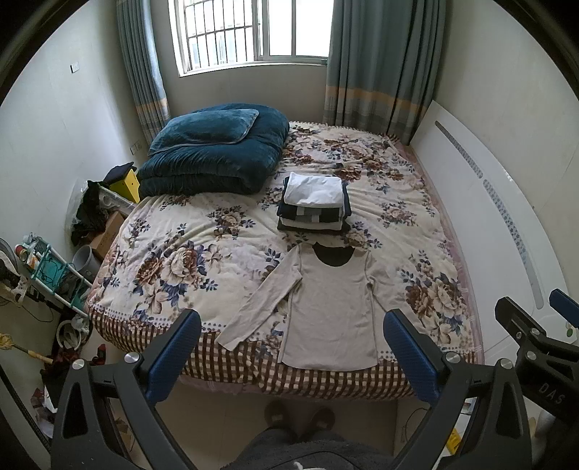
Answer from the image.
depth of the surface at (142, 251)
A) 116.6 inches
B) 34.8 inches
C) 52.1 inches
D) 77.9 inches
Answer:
B
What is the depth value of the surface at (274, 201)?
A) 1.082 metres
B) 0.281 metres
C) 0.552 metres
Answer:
A
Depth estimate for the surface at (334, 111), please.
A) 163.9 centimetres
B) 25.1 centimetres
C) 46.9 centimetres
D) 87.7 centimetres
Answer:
A
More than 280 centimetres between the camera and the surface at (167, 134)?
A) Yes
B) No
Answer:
B
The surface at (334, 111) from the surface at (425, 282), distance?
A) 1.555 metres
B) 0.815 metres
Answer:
A
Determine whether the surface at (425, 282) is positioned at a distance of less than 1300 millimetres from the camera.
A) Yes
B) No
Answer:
A
